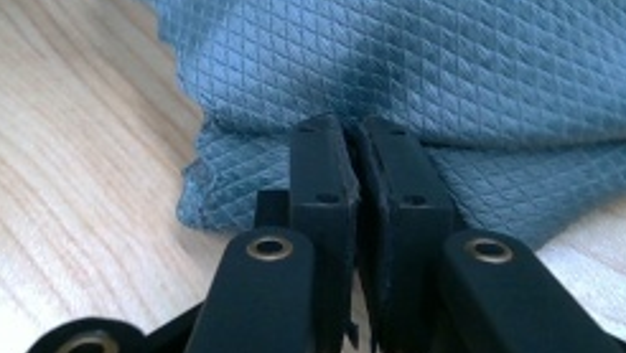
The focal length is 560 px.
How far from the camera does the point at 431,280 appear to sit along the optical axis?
0.243ft

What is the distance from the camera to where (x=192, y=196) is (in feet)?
0.346

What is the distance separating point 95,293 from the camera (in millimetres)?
109

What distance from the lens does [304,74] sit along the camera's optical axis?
9.5 cm

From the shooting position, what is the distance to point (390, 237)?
72 mm

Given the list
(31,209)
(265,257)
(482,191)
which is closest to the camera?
(265,257)

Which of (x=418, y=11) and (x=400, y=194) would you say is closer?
(x=400, y=194)

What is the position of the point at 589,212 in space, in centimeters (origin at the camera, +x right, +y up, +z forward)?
(5.6, -0.7, 11.3)

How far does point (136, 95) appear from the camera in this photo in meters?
0.129

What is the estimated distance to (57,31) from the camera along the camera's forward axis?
0.449 ft

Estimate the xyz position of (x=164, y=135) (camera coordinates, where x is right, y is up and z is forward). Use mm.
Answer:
(-34, 9, 124)

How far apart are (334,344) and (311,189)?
2.2cm

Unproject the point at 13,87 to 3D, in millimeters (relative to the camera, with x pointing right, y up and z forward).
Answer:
(-72, 21, 130)

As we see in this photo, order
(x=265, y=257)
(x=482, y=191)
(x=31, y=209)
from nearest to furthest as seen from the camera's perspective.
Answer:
(x=265, y=257) < (x=482, y=191) < (x=31, y=209)

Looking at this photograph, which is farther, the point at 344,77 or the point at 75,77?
the point at 75,77

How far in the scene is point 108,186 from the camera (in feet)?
0.391

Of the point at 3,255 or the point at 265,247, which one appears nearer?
the point at 265,247

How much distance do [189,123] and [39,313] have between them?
1.95 inches

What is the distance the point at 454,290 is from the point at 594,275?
5.9cm

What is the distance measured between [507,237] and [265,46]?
5.0 centimetres

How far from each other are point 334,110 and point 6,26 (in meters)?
0.095

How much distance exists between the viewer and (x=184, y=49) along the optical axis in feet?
0.335

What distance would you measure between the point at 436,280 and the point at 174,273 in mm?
58
